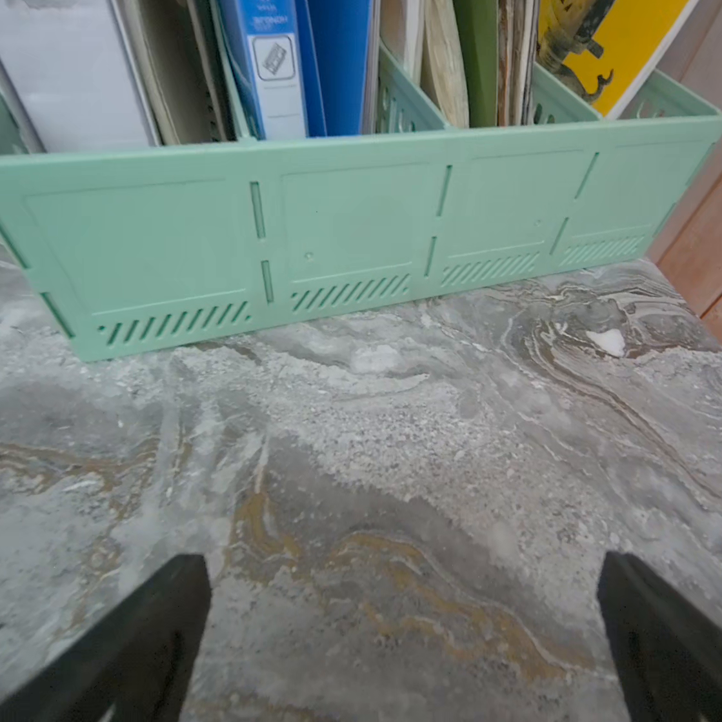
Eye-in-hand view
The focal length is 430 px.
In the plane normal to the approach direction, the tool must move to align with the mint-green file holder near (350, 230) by 2.7 cm to the left and 3.9 cm up.
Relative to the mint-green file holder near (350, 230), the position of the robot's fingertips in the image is lower.
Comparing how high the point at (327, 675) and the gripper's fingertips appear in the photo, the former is lower.
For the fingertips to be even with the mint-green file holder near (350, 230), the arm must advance 12.5 cm.
